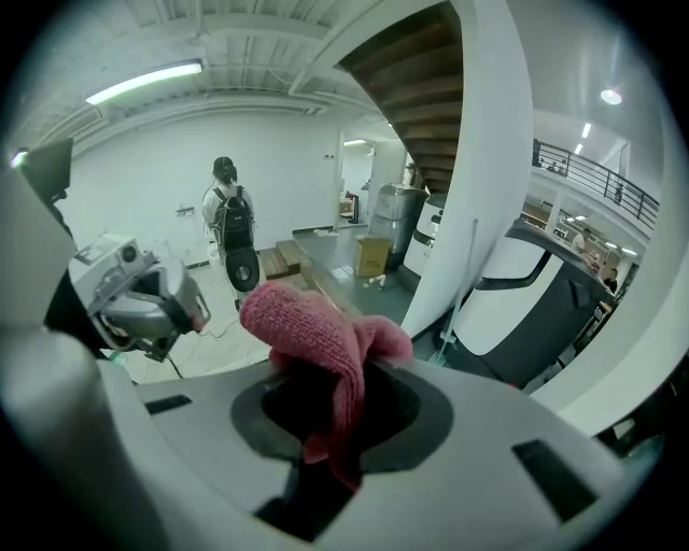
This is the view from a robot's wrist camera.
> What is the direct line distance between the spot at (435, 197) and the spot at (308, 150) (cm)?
245.2 centimetres.
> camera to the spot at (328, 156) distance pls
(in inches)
110.5 inches.
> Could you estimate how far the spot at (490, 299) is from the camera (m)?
0.796 metres.
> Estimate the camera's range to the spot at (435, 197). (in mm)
1399 millimetres.
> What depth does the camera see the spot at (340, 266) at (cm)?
231.5 centimetres.
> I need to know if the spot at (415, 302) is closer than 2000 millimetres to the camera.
Yes.
